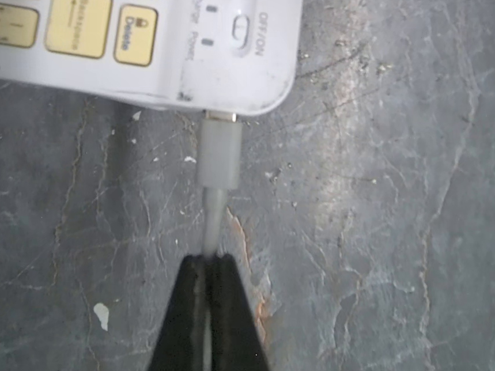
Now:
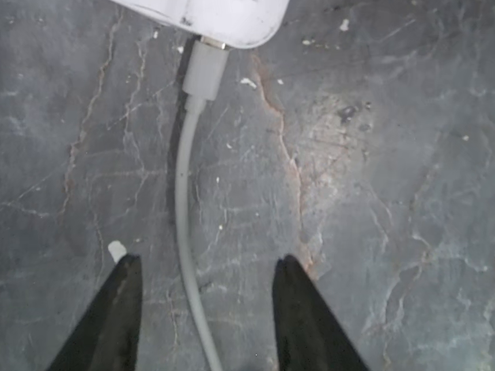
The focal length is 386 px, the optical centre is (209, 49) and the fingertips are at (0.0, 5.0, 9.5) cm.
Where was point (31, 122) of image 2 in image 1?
[22, 214]
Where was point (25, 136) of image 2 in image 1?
[18, 225]
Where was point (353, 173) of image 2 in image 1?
[286, 222]
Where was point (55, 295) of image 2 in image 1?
[53, 355]
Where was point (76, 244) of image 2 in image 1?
[67, 310]
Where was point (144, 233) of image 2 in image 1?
[121, 294]
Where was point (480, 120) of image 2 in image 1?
[383, 165]
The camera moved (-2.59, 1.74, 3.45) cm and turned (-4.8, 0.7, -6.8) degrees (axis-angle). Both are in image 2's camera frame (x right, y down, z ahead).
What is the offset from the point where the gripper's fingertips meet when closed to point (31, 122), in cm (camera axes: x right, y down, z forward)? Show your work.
Match in image 1: (22, 214)
Lens distortion: small, but non-square pixels can throw off triangulation
Depth by eye ≈ 12.2 cm
Right of the camera = (x - centre x) × depth / focal length = (31 - 209) × 12.2 / 386 = -5.6 cm
Down from the camera = (y - centre y) × depth / focal length = (122 - 49) × 12.2 / 386 = 2.3 cm
From the fingertips = (right, down, depth) - fingertips = (-5.6, 2.3, 12.2) - (0.0, 5.0, 9.5) = (-5.6, -2.7, 2.7) cm
Between the fingers? no
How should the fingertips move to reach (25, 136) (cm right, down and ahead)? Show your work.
Match in image 1: (18, 225)
Lens distortion: small, but non-square pixels can throw off triangulation
Depth by eye ≈ 12.3 cm
Right of the camera ≈ -5.9 cm
Down from the camera ≈ 2.6 cm
From the fingertips = (right, down, depth) - fingertips = (-5.9, 2.6, 12.3) - (0.0, 5.0, 9.5) = (-5.9, -2.4, 2.8) cm
Between the fingers? no
